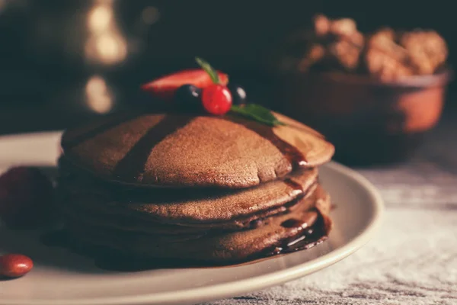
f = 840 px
Question: What is the distance between the camera and the brown clay bowl?
Answer: 46.7 cm.

Question: The top pancake at <192, 150>, length end to end?
Answer: 10.7 cm.

Question: How much length does the strawberry slice have?
Answer: 3.7 cm.

Question: I need the actual distance from the top pancake at <192, 150> to the brown clay bowl at <365, 111>, not the on-screen one.
Answer: 16.6 cm.

Question: Checking: how far is the top pancake at <192, 150> from my camera right now?
Answer: 33.0 cm.

Question: how long the brown clay bowl is?
Answer: 9.4 cm.

